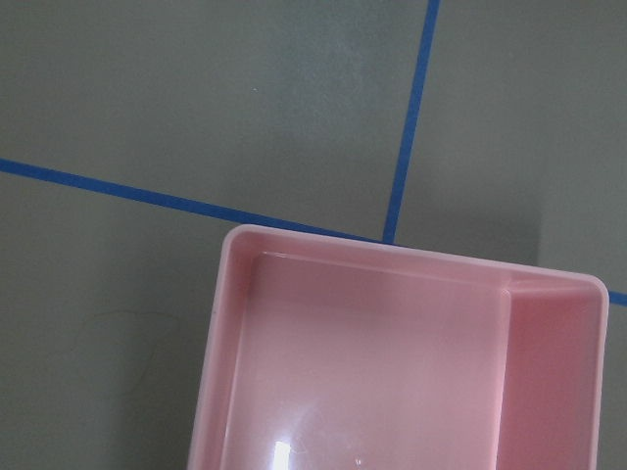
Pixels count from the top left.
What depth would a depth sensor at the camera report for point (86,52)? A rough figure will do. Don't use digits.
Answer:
thirty-eight centimetres
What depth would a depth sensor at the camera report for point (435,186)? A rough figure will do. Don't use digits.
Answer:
thirty-nine centimetres
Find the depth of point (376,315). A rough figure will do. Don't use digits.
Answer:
thirty-eight centimetres
